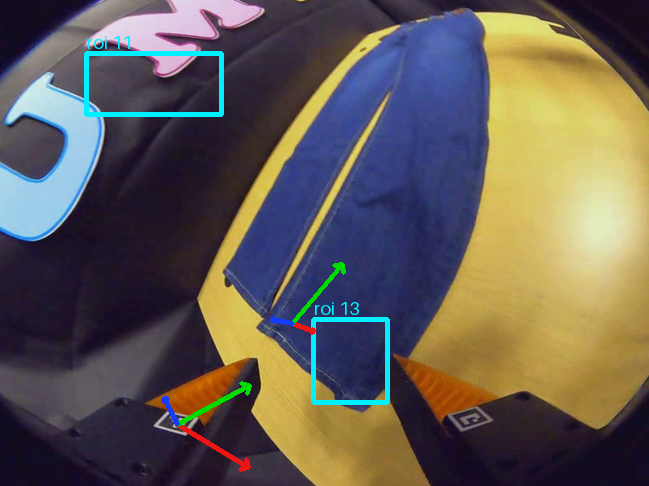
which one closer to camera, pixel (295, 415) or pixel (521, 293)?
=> pixel (521, 293)
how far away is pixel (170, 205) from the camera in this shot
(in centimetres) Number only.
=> 42.4
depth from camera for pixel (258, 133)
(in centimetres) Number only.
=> 53.1
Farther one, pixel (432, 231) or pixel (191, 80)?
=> pixel (191, 80)
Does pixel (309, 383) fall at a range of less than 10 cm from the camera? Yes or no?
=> No.
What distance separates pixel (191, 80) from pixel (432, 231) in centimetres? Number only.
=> 50.1
